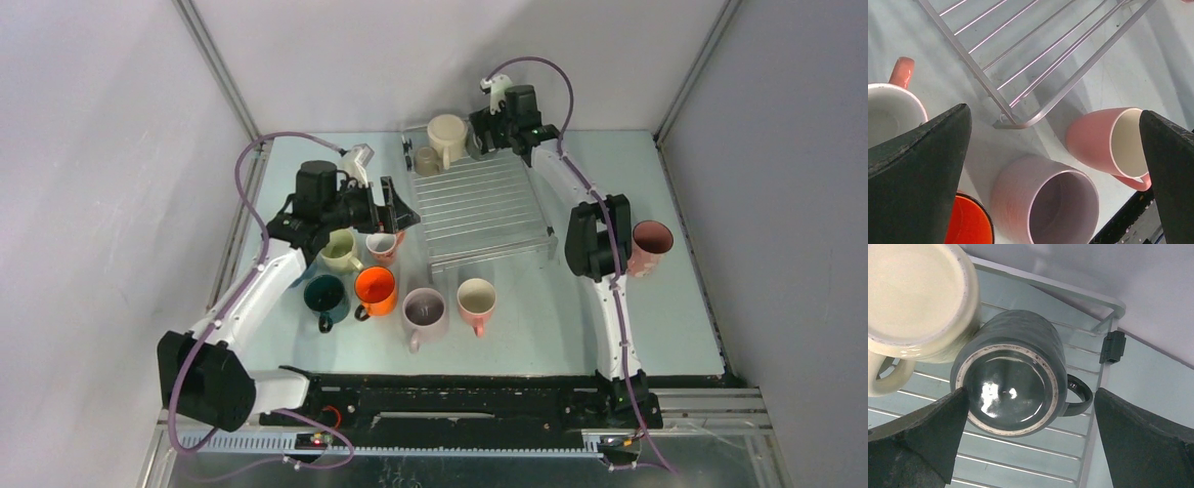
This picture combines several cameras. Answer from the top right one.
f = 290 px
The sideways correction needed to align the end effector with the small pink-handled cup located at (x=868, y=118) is 7.1 inches to the left.
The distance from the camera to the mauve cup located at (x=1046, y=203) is 14.8 inches.
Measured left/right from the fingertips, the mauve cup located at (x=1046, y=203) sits 0.5 inches to the left.
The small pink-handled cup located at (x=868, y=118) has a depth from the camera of 11.1 inches.
